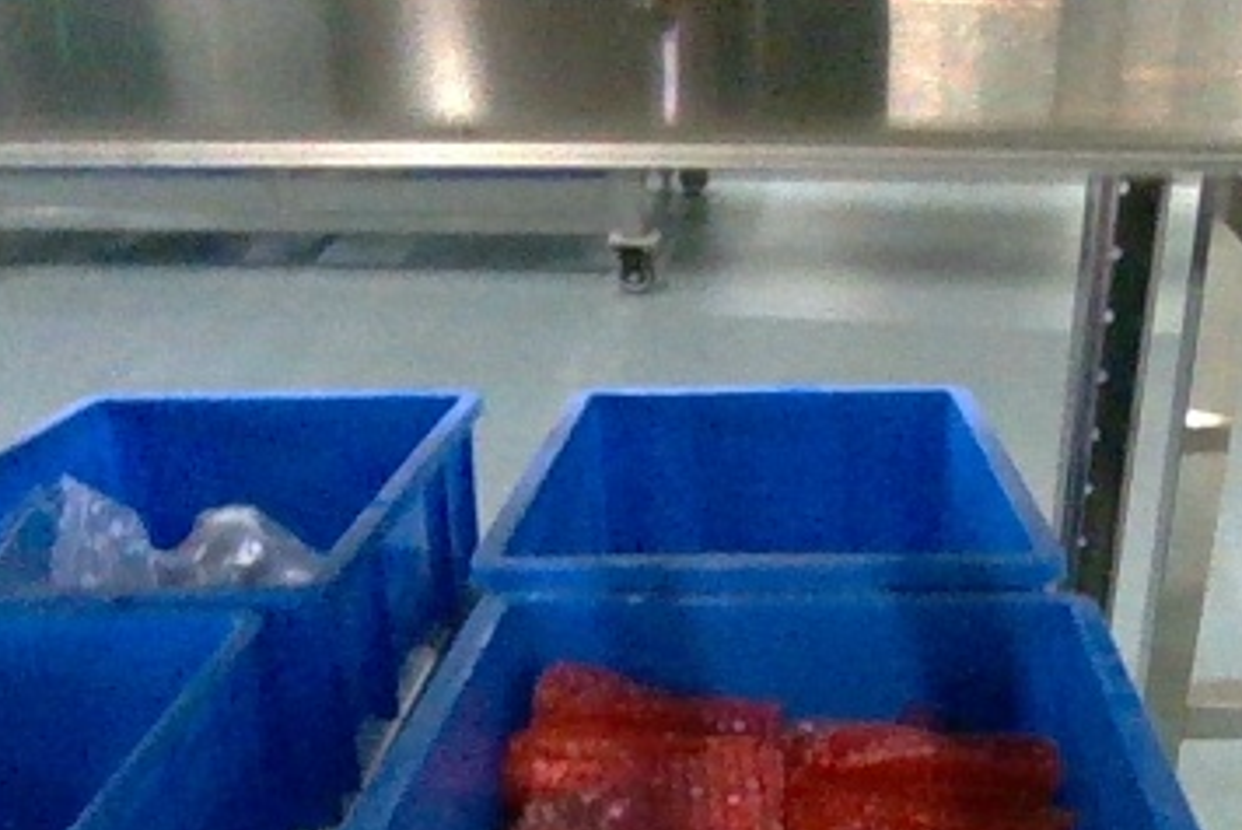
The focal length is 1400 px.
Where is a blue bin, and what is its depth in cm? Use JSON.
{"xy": [659, 492], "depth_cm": 124.5}
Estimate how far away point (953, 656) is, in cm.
81.1
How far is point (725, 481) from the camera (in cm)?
124.5
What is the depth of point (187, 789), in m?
0.672
